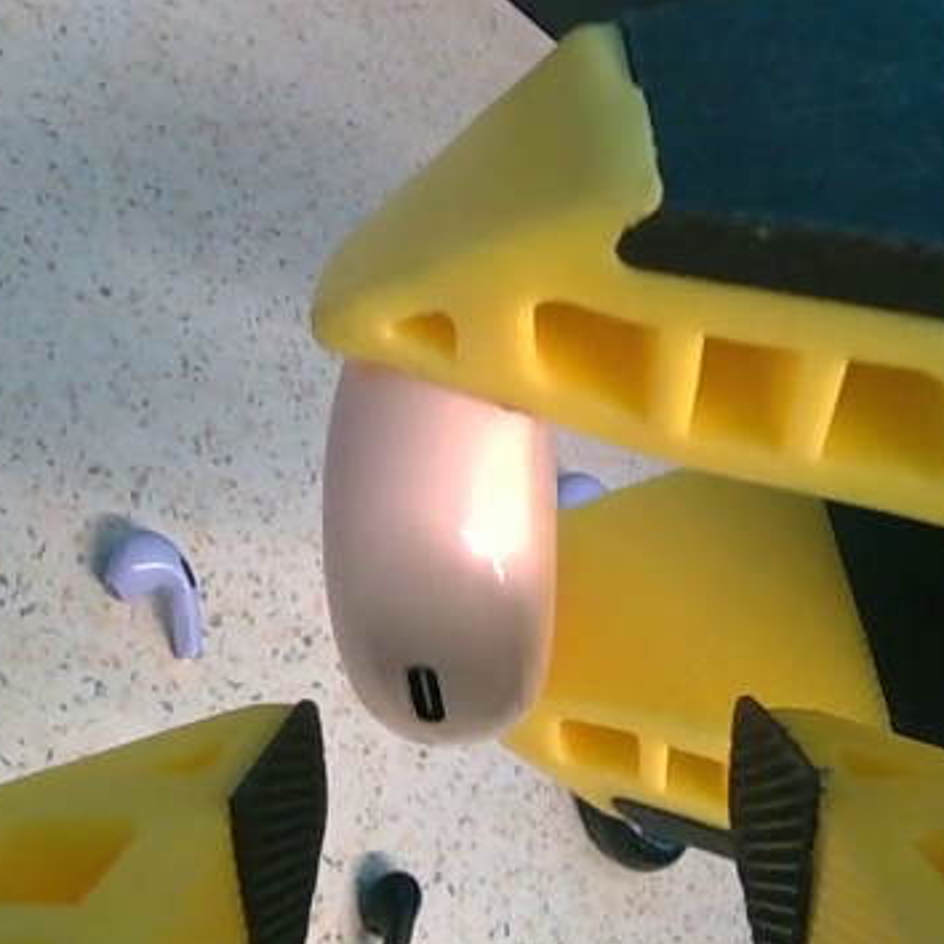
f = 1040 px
If the camera pans right, does the lavender bud leave the frame earlier or later than whatever is at the centre right now?
Answer:
earlier
If we cropped this photo down to only its left half, would the lavender bud still be in it?
Answer:
yes
